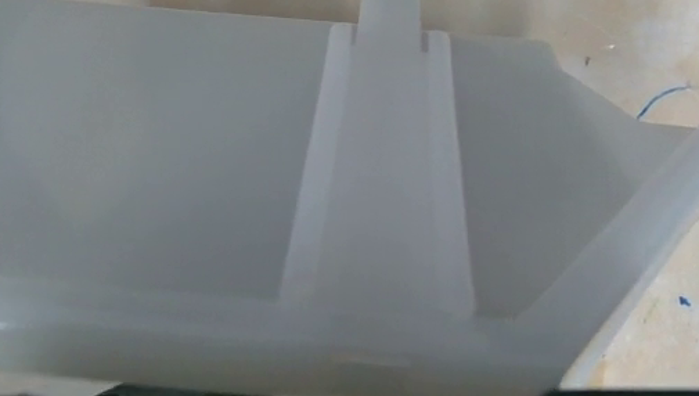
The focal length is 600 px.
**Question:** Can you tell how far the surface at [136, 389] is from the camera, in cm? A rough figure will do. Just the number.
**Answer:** 7

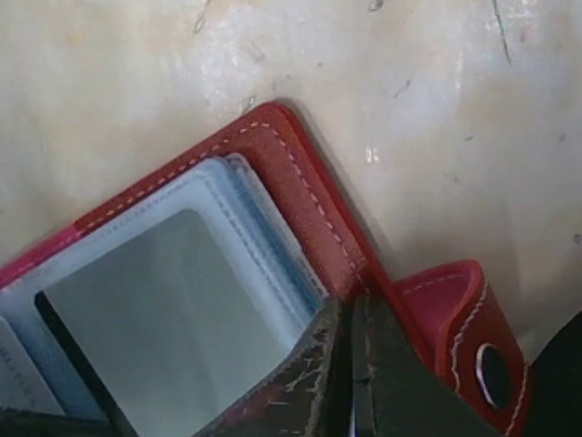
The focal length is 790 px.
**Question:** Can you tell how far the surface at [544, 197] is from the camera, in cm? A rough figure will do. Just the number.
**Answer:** 13

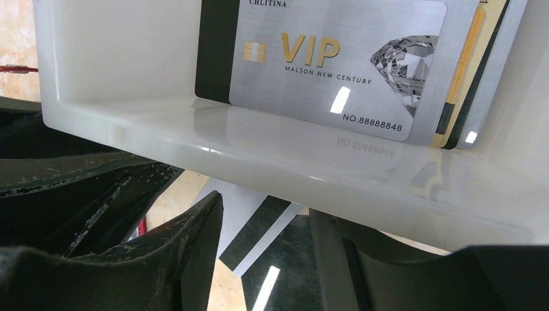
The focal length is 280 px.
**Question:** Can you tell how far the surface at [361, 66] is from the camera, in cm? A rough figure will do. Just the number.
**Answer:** 13

